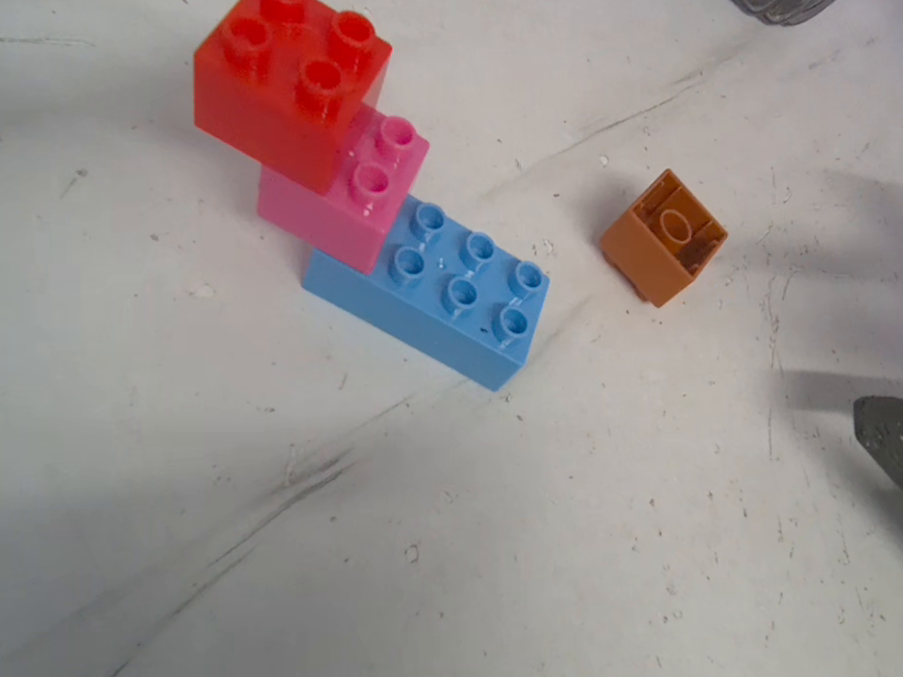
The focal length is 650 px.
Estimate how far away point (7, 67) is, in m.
0.170
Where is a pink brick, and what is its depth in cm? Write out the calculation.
Location: (341, 220)
Opposite edges: (306, 241), (370, 108)
Apparent size = √((370 − 306)² + (241 − 108)²) = 148 px
Actual size ≈ 3.4 cm
Distance = focal length × actual size / apparent size = 650 × 3.4 / 148 = 14.9 cm
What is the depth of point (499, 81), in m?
0.249
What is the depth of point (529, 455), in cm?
19.2
